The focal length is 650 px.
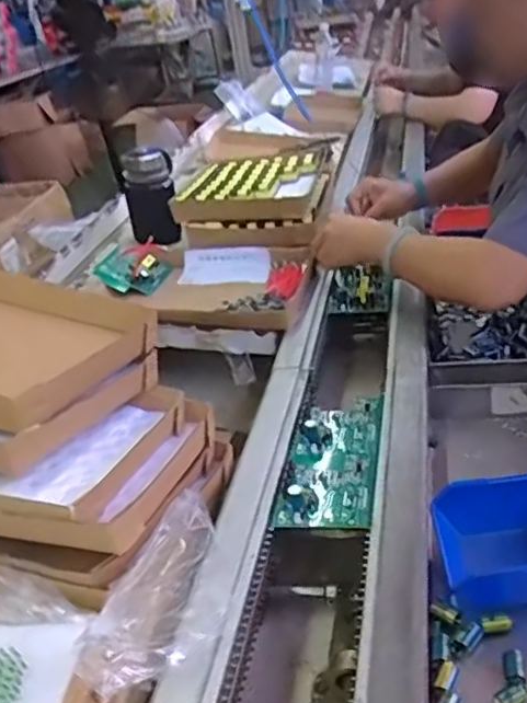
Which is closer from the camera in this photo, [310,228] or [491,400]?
[491,400]

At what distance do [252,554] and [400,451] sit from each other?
19.7cm

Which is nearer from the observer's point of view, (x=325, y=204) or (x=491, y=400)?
(x=491, y=400)

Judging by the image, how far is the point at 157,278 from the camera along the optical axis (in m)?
1.174

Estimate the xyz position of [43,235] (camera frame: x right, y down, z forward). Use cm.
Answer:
(-46.2, -23.0, 151.1)

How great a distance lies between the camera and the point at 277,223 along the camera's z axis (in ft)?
3.907

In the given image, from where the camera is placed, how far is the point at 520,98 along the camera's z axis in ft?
3.233

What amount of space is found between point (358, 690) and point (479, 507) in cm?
24.0

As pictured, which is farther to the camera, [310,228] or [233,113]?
[233,113]

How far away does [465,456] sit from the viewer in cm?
74.0

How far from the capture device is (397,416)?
729 mm

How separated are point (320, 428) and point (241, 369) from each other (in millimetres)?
295

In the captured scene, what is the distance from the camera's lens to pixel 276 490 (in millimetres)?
650

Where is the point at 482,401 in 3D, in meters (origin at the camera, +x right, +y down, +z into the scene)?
(0.279, 0.065, 0.793)

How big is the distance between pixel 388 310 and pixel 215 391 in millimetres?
298

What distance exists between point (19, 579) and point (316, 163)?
1.025 metres

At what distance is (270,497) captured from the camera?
0.645 metres

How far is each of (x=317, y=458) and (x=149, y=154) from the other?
816mm

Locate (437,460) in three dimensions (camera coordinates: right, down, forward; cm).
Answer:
(20.8, 13.1, 73.9)

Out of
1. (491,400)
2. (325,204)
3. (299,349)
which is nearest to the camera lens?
(491,400)

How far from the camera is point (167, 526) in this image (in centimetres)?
51.5

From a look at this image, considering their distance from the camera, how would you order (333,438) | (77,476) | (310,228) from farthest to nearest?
1. (310,228)
2. (333,438)
3. (77,476)

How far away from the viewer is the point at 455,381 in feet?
2.684
